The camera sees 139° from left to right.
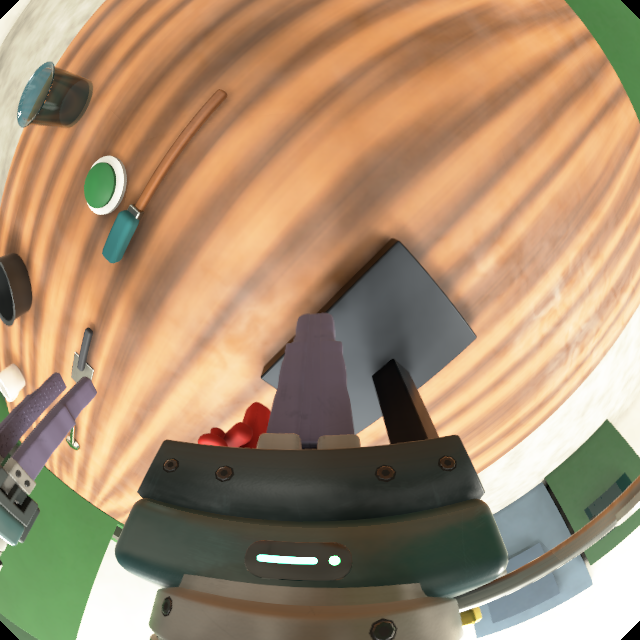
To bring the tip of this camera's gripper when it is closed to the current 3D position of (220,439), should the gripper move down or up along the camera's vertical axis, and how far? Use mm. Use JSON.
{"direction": "down", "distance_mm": 54}

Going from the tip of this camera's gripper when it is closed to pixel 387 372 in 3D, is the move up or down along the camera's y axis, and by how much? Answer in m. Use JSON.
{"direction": "down", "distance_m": 0.036}

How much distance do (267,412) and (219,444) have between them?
4.6 cm

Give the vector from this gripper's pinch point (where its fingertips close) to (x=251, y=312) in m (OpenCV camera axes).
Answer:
(-0.051, -0.009, 0.035)

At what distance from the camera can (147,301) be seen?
19.8cm

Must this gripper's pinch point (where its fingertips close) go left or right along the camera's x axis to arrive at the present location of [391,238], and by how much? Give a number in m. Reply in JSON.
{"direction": "right", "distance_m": 0.054}

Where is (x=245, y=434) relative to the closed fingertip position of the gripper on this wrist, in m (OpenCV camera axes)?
(-0.035, 0.054, -0.047)

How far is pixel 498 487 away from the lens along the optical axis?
1818 millimetres

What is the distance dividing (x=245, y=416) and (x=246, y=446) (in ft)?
0.091

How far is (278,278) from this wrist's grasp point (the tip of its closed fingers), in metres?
0.051

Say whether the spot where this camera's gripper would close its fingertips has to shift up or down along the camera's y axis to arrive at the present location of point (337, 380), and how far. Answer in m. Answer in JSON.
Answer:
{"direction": "down", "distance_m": 0.020}

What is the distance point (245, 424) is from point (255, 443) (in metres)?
0.013

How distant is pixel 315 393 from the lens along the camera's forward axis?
0.311ft

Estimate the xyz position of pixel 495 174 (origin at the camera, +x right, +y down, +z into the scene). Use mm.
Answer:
(139, -116, 155)

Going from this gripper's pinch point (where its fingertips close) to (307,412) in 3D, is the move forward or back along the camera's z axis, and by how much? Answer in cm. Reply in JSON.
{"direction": "back", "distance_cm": 8.2}

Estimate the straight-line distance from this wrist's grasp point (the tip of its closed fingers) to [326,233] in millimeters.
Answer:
66

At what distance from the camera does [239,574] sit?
0.029 metres

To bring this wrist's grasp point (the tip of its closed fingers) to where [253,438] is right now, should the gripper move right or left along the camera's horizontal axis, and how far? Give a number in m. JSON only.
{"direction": "left", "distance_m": 0.033}

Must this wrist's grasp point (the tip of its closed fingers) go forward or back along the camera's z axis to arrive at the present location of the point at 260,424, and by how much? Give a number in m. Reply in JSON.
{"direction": "back", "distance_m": 0.027}

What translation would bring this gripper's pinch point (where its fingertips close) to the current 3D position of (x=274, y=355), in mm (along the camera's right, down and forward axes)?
(-36, 26, 49)
